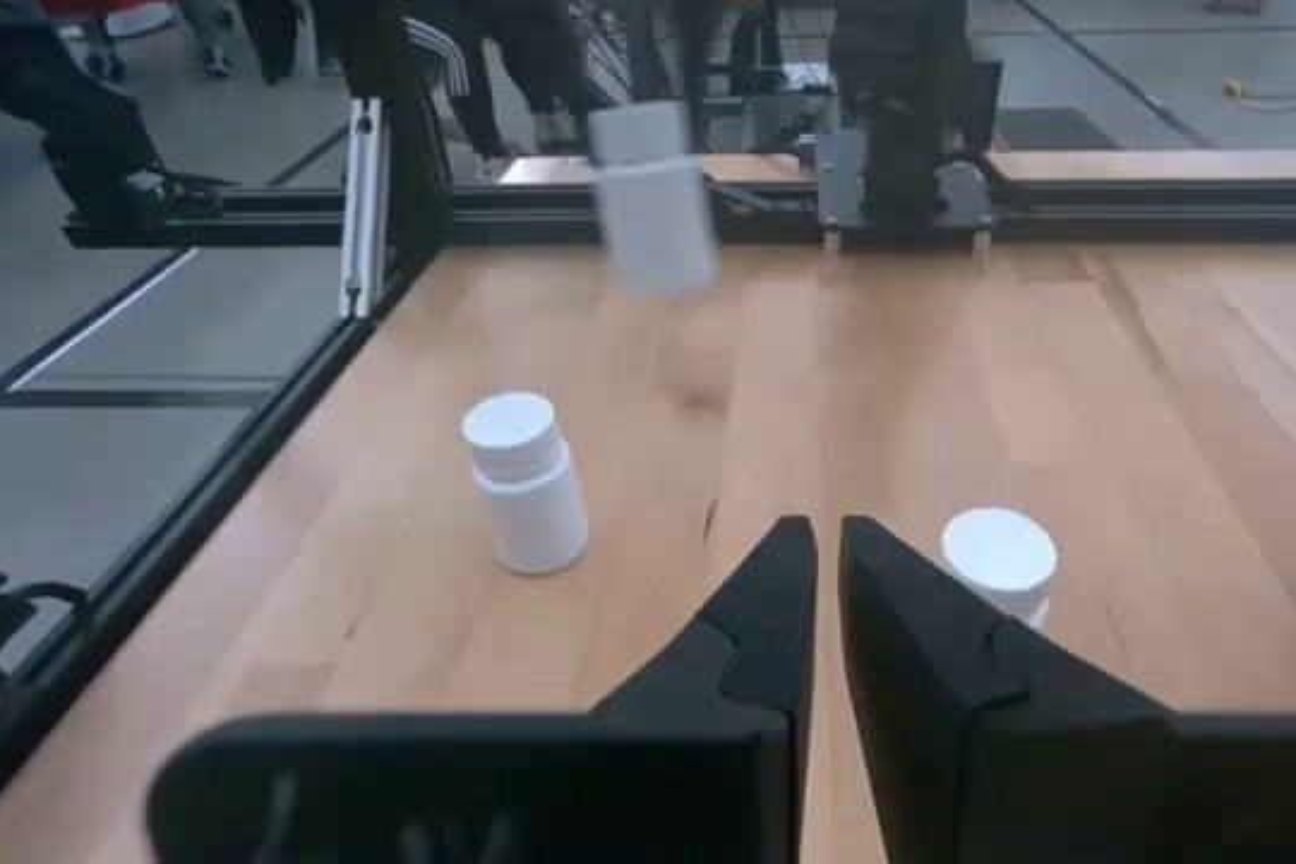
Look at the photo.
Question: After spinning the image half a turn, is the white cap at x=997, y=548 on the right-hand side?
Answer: no

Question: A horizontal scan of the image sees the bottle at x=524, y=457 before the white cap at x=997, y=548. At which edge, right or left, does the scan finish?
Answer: right

